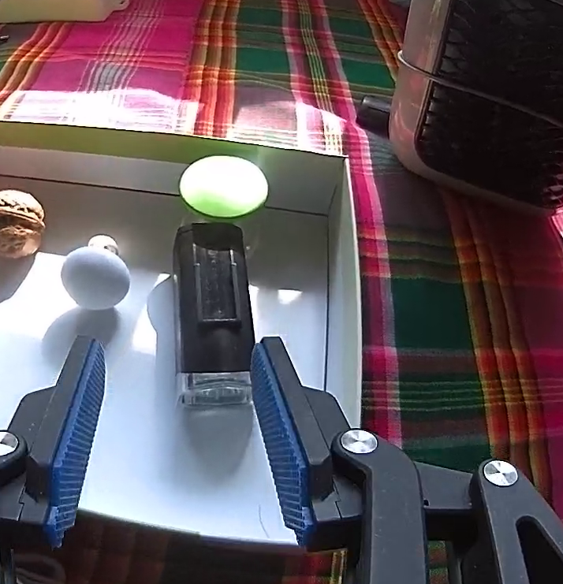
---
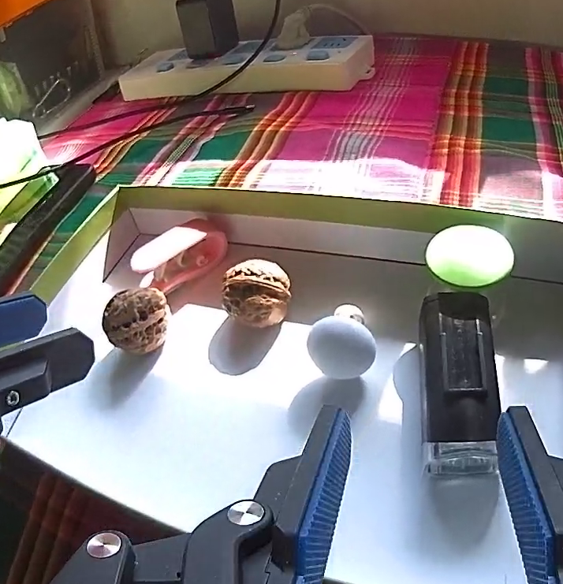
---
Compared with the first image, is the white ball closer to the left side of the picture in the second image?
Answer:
no
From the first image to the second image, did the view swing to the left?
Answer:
yes
